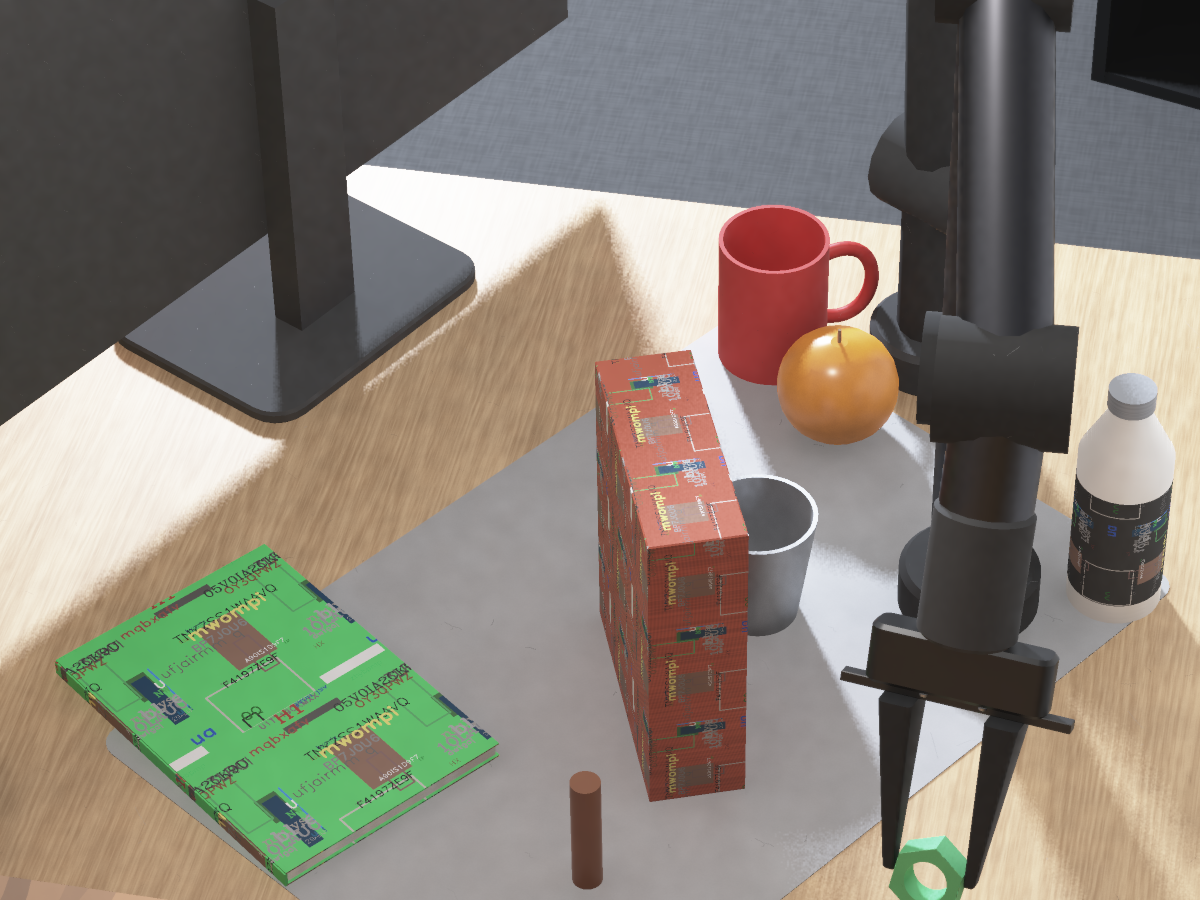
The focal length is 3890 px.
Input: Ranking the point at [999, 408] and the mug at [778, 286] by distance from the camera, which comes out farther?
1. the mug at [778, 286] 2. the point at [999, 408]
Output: 1
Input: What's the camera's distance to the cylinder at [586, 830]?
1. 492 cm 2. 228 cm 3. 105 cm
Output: 2
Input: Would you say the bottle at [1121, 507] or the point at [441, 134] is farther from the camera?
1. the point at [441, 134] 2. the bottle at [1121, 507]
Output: 1
